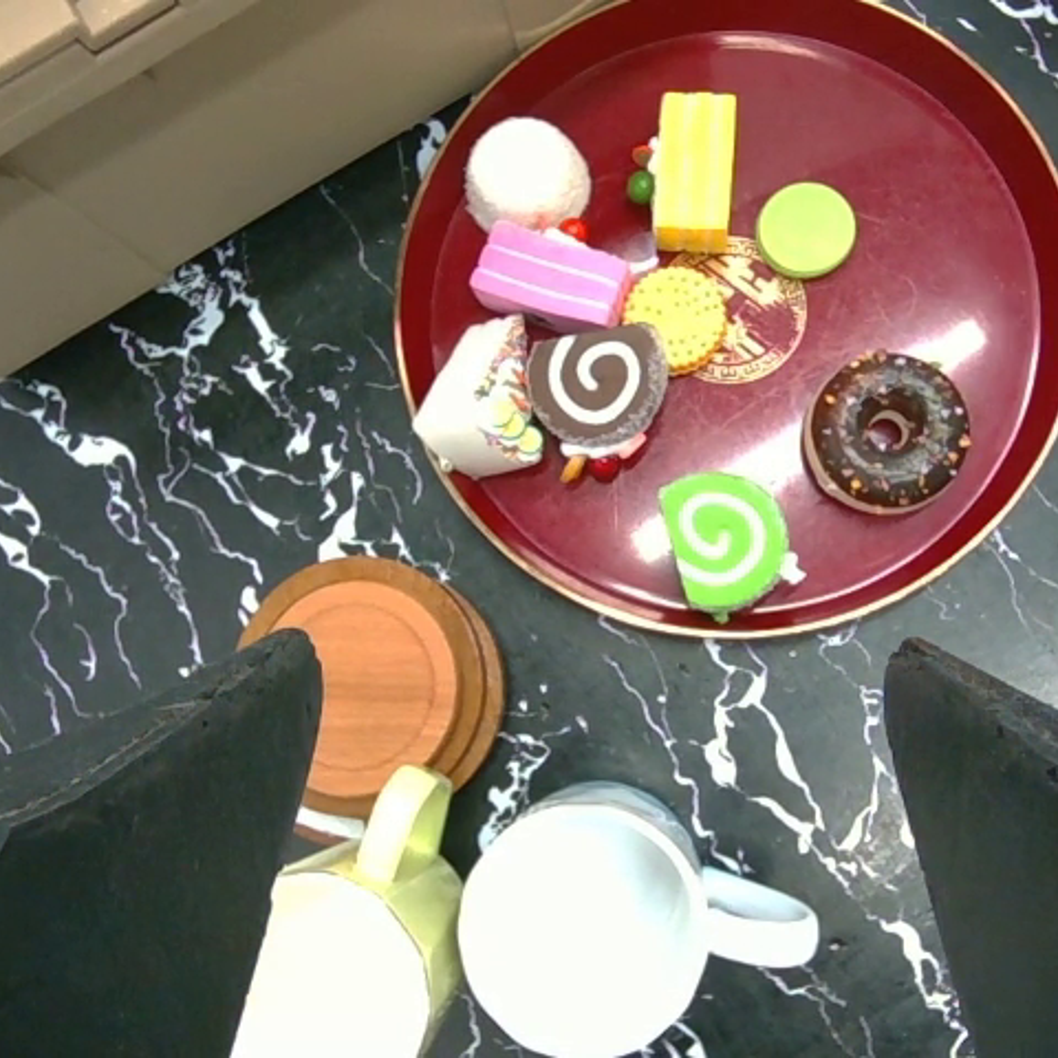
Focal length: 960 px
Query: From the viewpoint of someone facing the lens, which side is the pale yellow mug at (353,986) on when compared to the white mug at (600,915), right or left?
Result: right
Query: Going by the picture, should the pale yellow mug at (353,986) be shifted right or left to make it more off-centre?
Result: left
